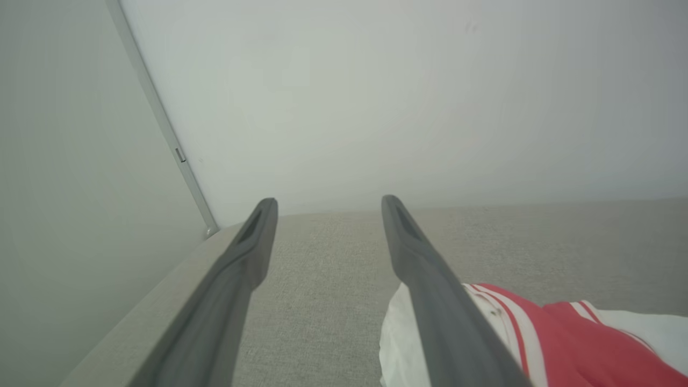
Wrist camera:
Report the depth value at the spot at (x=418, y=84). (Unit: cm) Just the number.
48.6
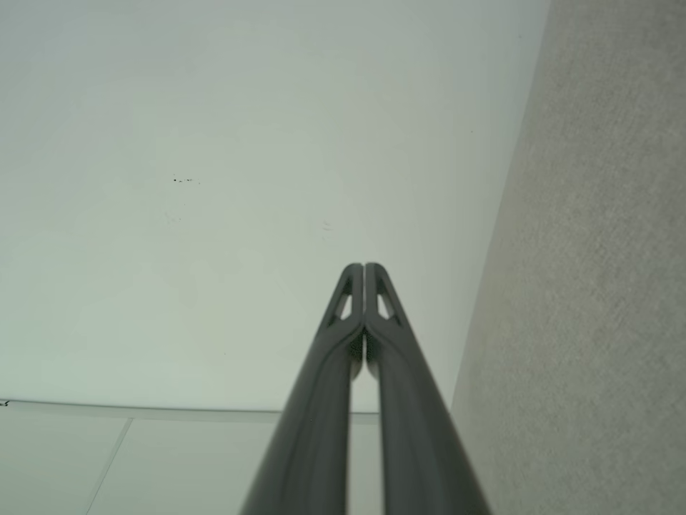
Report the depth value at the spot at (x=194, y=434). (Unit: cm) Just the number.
69.5
